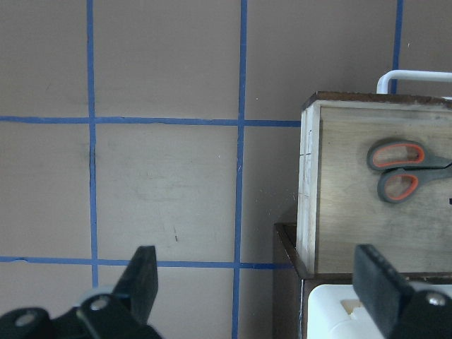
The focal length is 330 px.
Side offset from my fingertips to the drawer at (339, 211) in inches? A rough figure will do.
5 to the right
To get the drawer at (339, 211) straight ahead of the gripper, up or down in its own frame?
down
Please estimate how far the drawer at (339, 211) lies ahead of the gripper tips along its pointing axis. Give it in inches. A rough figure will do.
10
